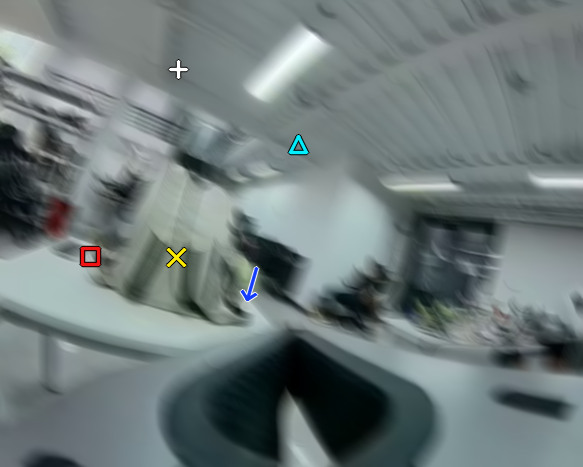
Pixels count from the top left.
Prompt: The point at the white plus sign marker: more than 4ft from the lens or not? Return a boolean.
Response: True

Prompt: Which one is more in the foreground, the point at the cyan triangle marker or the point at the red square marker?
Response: The point at the red square marker

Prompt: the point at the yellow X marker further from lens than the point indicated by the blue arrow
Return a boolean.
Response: False

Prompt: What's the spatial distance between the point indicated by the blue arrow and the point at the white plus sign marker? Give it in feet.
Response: Approximately 11.7ft

